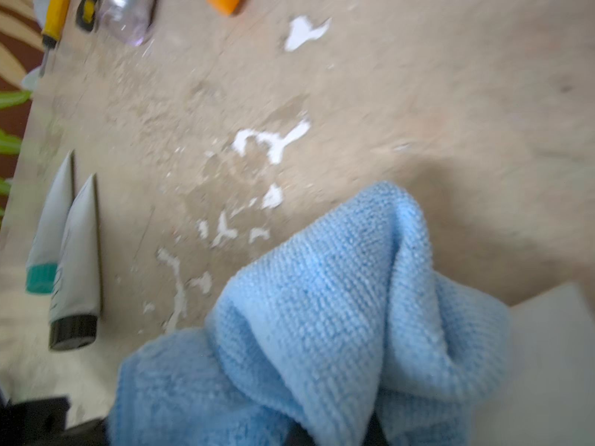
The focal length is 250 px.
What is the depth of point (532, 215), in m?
0.093
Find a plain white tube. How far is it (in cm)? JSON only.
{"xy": [75, 309], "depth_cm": 20.7}
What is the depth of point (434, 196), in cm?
10.9
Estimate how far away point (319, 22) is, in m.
0.152
